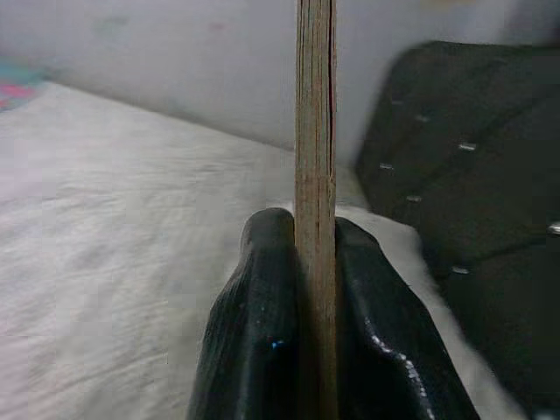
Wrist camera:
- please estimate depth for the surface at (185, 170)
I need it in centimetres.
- 108.1 centimetres
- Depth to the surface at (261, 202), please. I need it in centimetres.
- 103.0 centimetres
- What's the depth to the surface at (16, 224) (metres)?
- 0.678 metres
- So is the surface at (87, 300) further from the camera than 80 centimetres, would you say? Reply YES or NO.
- NO
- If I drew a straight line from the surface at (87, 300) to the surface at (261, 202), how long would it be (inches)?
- 21.7 inches
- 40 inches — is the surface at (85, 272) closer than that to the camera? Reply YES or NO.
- YES
